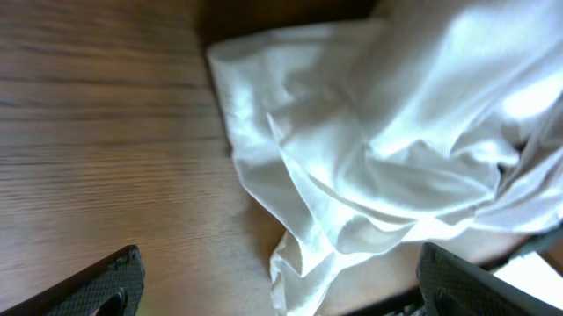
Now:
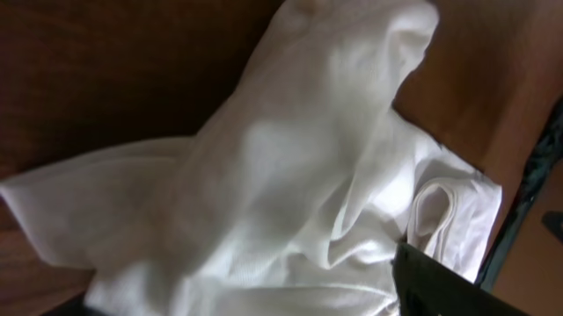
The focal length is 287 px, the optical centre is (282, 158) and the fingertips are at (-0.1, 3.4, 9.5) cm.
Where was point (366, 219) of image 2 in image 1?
[490, 120]
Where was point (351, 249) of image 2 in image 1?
[470, 145]
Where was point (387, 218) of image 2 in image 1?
[512, 122]
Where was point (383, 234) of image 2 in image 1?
[501, 137]
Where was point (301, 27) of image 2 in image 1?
out of view
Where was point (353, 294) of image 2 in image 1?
[460, 183]
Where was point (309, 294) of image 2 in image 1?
[422, 175]
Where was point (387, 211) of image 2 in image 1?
[514, 115]
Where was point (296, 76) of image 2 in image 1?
out of view
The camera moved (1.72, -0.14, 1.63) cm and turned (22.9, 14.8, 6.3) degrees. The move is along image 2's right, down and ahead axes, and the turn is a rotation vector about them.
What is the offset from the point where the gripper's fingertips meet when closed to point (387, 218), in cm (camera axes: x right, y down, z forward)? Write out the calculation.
In image 1: (512, 122)
Lens distortion: too large to triangulate
Estimated depth ≈ 16.2 cm
Right of the camera = (x - centre x) * depth / focal length = (387 - 282) * 16.2 / 287 = 5.9 cm
Down from the camera = (y - centre y) * depth / focal length = (218 - 158) * 16.2 / 287 = 3.4 cm
From the fingertips = (right, down, depth) - fingertips = (5.9, 3.4, 16.2) - (-0.1, 3.4, 9.5) = (6.0, 0.0, 6.7) cm
Between the fingers? no
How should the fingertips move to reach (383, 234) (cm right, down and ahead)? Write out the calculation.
In image 1: (501, 137)
Lens distortion: small, but the parallax is too slight for a reliable depth
Estimated depth ≈ 15.1 cm
Right of the camera = (x - centre x) * depth / focal length = (383 - 282) * 15.1 / 287 = 5.3 cm
Down from the camera = (y - centre y) * depth / focal length = (234 - 158) * 15.1 / 287 = 4.0 cm
From the fingertips = (right, down, depth) - fingertips = (5.3, 4.0, 15.1) - (-0.1, 3.4, 9.5) = (5.4, 0.6, 5.6) cm
Between the fingers? no
